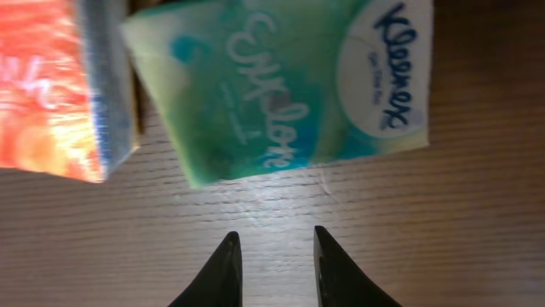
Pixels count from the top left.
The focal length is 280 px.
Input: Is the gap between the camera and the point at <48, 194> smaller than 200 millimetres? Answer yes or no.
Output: yes
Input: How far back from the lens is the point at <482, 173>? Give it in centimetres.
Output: 11.4 centimetres
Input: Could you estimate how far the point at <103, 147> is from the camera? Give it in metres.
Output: 0.079 metres
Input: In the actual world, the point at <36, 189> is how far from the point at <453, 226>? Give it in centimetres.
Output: 19.1 centimetres
